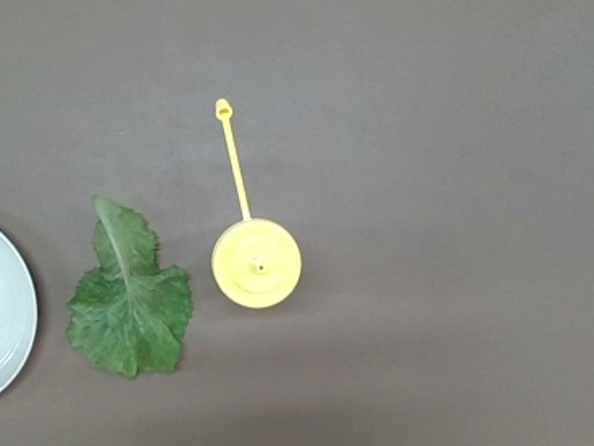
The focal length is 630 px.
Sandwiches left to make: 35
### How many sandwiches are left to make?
There are 35 sandwiches left to make.

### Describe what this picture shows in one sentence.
A green lettuce leaf lies between a partly visible pale plate and a round yellow object with a long strap and cap, all on a plain grey-brown surface.

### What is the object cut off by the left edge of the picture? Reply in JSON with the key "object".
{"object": "plate"}

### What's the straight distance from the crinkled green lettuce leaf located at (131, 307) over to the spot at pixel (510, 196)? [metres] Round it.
0.38m

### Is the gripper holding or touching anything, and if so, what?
No gripper is visible in the picture, and nothing is seen being held or touched by one.

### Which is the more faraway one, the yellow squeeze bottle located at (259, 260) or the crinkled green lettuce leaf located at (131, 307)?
The crinkled green lettuce leaf

